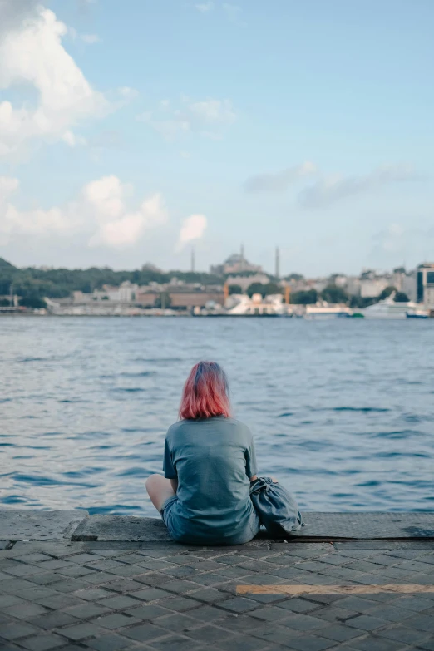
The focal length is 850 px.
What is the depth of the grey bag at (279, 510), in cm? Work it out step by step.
Opposite edges: (263, 477), (285, 535)
Physical size ≈ 33.2 cm
Size in pixels = sqrt((285 - 263)^2 + (535 - 477)^2) = 62 px
Distance = focal length * physical size / size in pixels = 850 * 33.2 / 62 = 455.2 cm
